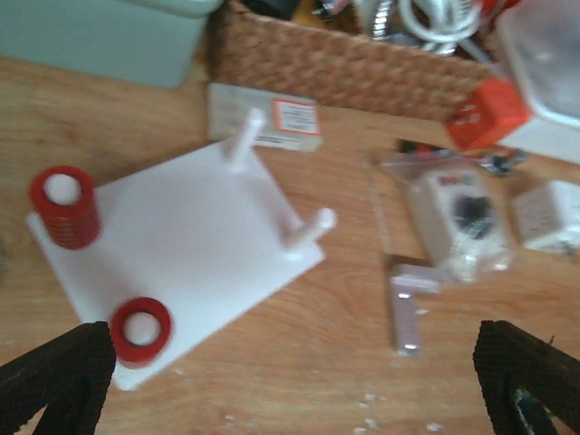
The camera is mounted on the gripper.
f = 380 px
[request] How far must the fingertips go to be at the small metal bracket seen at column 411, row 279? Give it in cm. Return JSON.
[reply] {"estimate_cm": 23.7}
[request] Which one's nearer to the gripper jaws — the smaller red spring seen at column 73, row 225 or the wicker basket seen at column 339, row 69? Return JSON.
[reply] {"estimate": "smaller red spring"}
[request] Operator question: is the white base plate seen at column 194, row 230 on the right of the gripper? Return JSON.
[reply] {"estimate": false}
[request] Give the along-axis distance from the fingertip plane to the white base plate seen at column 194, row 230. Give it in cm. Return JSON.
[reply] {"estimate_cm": 15.6}
